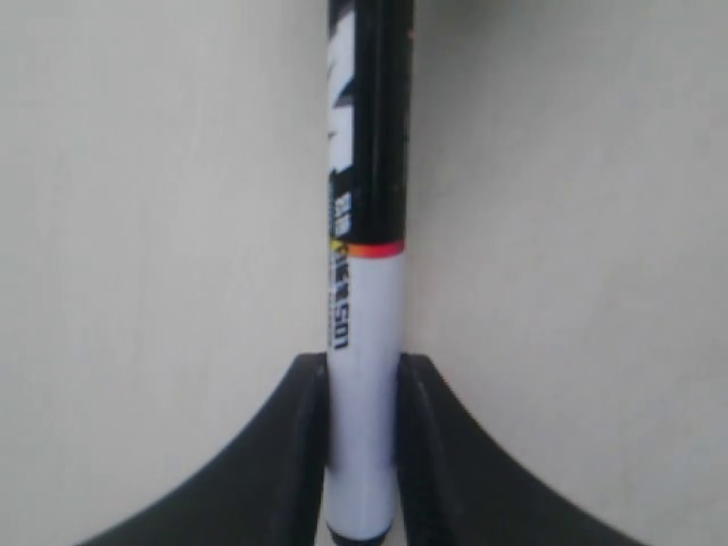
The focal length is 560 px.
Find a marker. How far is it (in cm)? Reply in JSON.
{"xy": [370, 31], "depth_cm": 8.7}
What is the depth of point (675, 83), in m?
0.089
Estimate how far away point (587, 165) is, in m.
0.098
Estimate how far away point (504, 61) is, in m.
0.103
